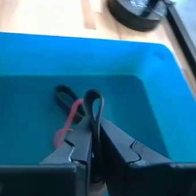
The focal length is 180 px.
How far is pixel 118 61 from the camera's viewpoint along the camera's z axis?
277 mm

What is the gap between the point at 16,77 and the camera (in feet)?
0.779

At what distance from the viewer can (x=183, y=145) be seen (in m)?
0.247

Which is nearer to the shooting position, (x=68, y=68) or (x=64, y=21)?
(x=68, y=68)

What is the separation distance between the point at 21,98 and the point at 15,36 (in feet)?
0.253

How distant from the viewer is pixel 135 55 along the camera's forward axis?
0.900 feet

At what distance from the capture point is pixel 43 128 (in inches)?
8.65

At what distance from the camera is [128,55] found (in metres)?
0.271

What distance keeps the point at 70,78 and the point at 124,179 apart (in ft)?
0.703

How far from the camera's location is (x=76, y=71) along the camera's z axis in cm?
26.8

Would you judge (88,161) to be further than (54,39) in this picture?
No

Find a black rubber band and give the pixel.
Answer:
(95, 108)

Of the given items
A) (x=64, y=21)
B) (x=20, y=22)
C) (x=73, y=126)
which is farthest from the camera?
(x=64, y=21)

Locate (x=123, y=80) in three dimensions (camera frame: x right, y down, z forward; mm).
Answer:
(41, -29, 301)

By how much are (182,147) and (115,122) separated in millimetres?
91

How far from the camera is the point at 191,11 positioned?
236.6 centimetres

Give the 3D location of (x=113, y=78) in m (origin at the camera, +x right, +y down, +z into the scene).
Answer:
(0.023, -0.030, 0.294)

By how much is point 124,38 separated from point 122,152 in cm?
31.6
